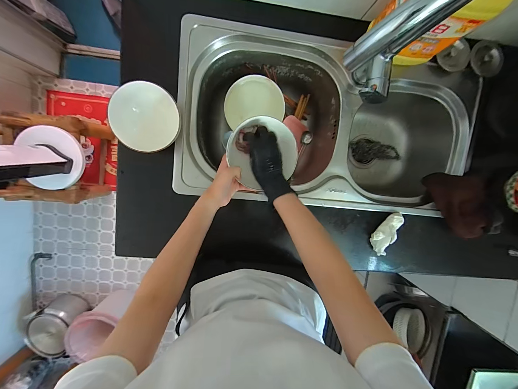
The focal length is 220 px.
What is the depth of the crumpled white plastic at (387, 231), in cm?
54.2
